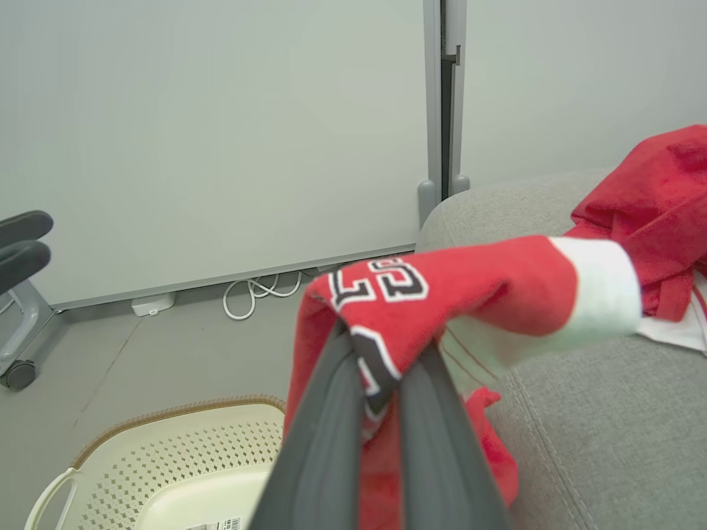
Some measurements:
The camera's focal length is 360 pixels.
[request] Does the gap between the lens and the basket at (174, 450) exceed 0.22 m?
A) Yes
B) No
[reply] A
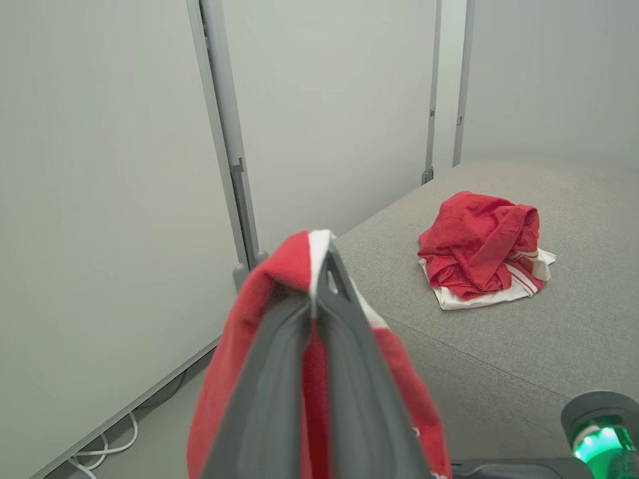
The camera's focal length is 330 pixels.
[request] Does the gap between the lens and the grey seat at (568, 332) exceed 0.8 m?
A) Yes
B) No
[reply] B
